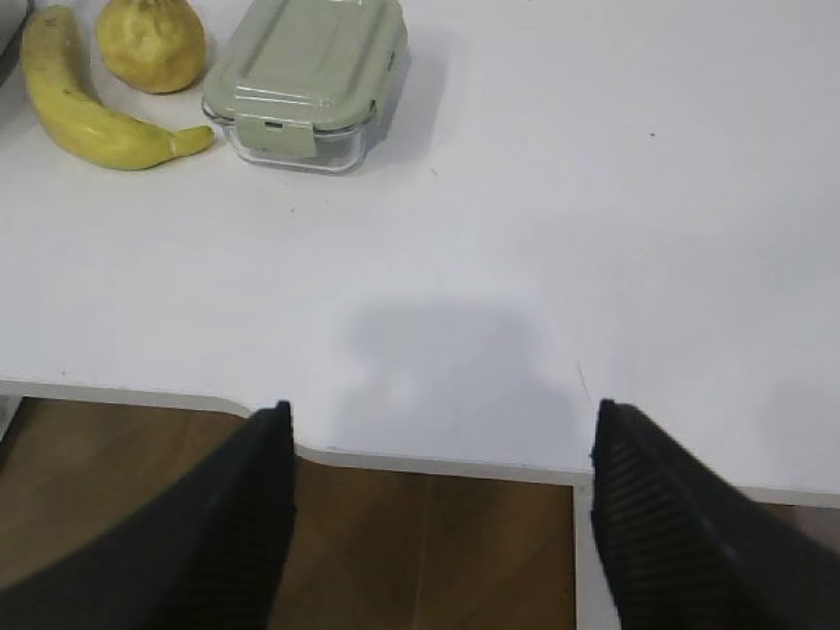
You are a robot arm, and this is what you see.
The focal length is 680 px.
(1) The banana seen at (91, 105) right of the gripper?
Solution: No
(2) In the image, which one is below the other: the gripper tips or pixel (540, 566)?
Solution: Pixel (540, 566)
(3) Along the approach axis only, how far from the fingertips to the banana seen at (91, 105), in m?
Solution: 0.34 m
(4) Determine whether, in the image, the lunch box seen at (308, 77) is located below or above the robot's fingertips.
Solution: Above
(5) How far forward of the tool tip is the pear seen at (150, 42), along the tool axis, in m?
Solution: 0.38 m
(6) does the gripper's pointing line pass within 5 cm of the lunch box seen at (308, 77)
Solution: No
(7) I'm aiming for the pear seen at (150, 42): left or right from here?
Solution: Left
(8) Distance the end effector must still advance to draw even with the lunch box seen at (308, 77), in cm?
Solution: 32 cm
